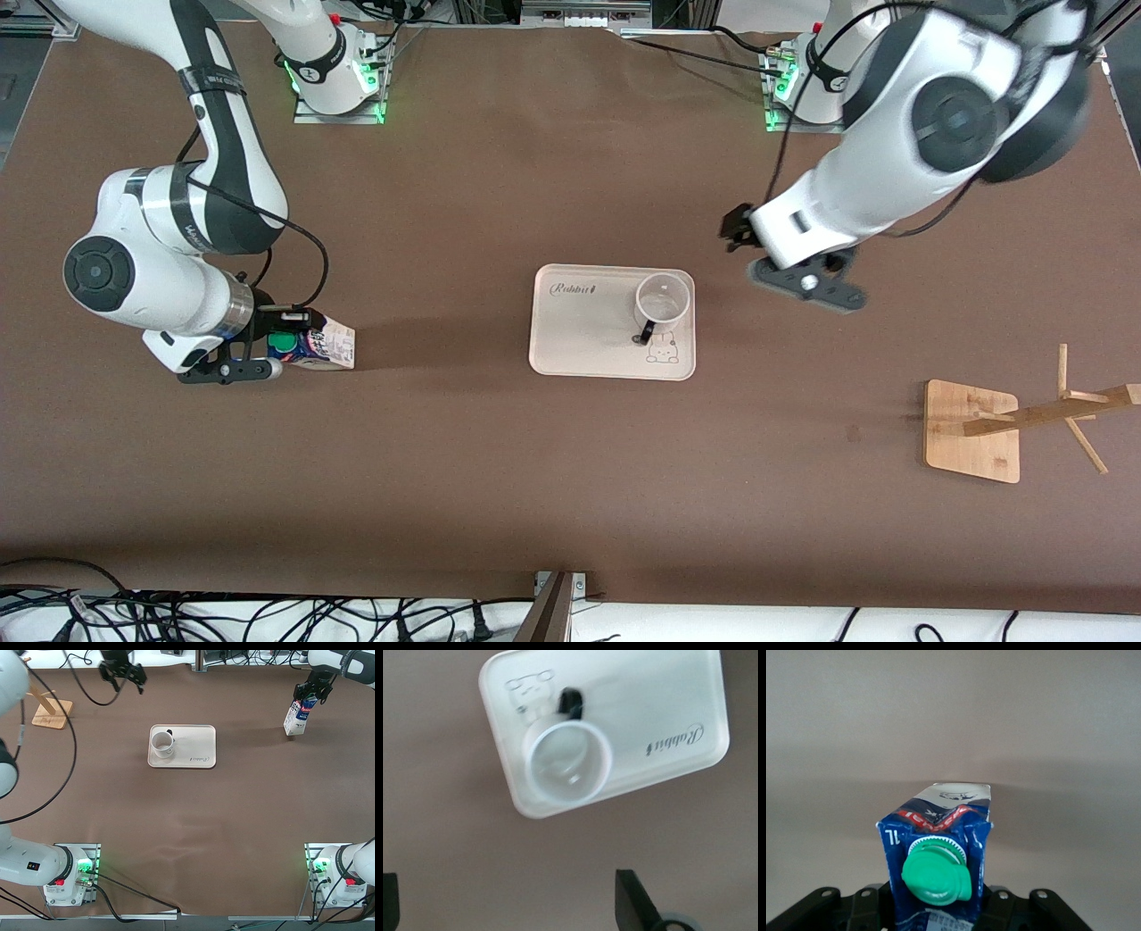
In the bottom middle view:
Q: For the hand to aim right at the tray near 658,685, up or down according to its camera?
A: Up
Q: Quick one: depth of the cup near 569,760? [centimeters]
A: About 48.7 centimeters
Q: In the wrist image, what vertical offset does the cup near 569,760 have from the end effector's pointing axis? [centimeters]
A: Up 0.7 centimeters
Q: Sideways distance, fingertips to the tray near 658,685? [centimeters]
A: Right 17.6 centimeters
Q: From the tips of the fingers, how far forward along the approach axis is the tray near 658,685? [centimeters]
A: About 32.8 centimeters
Q: In order to align with the cup near 569,760, should the arm translate left or right?
A: Right
